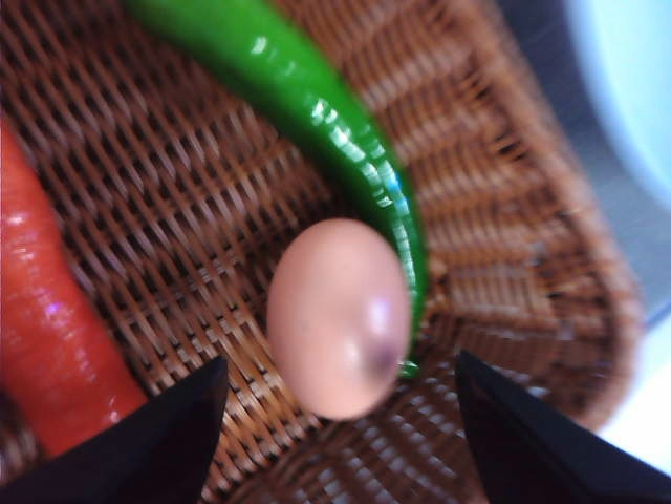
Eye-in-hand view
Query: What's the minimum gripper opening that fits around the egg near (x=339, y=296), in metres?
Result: About 0.042 m across.
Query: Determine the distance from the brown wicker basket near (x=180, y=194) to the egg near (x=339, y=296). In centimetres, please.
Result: Just about 6.7 cm.
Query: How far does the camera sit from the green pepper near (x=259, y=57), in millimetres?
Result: Estimated at 137 mm.
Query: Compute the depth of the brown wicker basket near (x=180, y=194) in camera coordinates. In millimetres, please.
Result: 157 mm, roughly.
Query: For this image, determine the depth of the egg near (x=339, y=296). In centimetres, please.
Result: It's about 13.0 cm away.
